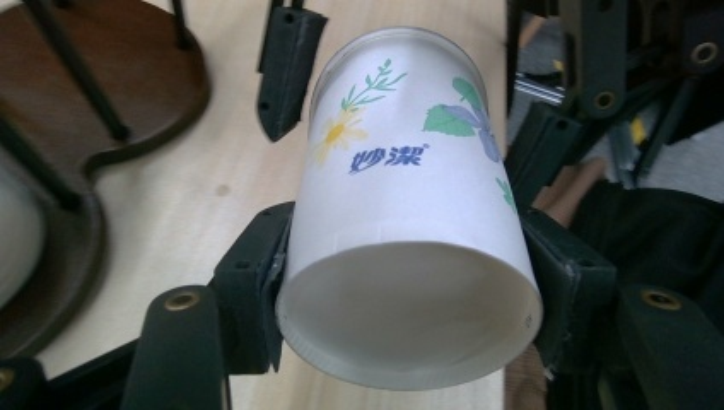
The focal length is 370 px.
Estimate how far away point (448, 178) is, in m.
0.067
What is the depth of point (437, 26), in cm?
27.5
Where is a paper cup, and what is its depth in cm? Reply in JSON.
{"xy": [408, 303], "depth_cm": 6.9}
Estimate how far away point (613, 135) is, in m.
1.324
